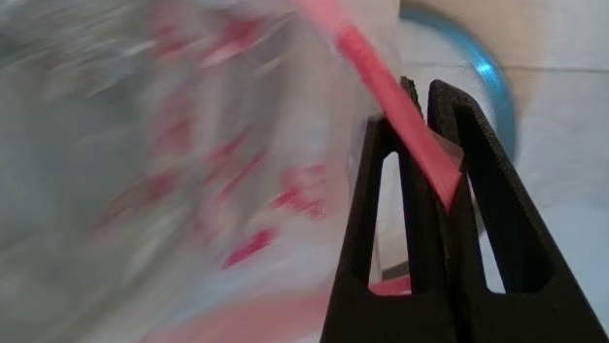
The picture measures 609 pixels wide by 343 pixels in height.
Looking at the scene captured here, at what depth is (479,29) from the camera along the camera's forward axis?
46.6 centimetres

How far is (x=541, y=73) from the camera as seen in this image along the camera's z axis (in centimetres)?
49.3

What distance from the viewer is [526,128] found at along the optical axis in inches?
20.26

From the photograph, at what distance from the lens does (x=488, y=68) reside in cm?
46.3

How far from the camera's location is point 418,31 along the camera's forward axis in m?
0.46

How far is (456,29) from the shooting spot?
0.45m

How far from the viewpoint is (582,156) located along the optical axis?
0.54 m

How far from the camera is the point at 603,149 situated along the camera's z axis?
0.54 metres

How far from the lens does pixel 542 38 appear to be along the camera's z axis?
47.8 cm
